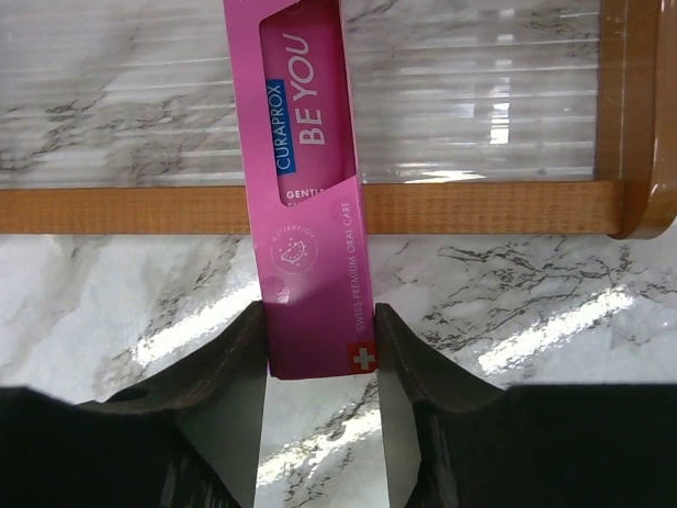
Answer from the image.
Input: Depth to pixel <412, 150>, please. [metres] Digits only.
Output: 0.187
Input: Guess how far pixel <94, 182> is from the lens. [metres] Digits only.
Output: 0.207
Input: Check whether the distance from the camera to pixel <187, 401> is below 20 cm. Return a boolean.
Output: true
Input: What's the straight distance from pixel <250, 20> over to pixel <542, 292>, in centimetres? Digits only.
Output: 15.5
